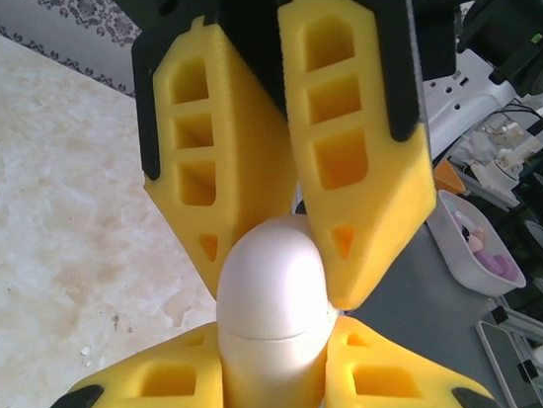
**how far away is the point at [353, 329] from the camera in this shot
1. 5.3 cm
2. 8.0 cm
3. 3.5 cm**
2

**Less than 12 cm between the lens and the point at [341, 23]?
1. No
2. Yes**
2

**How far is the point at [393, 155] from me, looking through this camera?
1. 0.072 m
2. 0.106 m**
1

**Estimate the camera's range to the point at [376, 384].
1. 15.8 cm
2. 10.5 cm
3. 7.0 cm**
3

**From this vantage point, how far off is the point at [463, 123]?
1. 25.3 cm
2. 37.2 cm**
2

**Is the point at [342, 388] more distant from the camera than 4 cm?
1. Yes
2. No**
1

